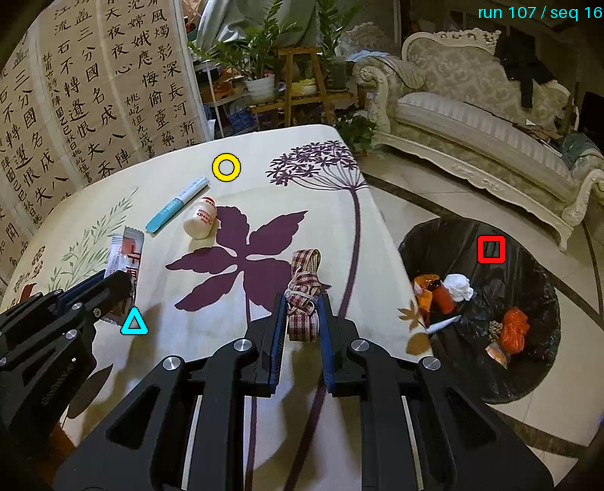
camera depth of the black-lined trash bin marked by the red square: 28 cm
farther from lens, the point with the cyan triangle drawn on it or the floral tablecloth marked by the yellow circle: The floral tablecloth marked by the yellow circle
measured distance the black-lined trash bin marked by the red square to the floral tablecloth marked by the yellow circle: 41 cm
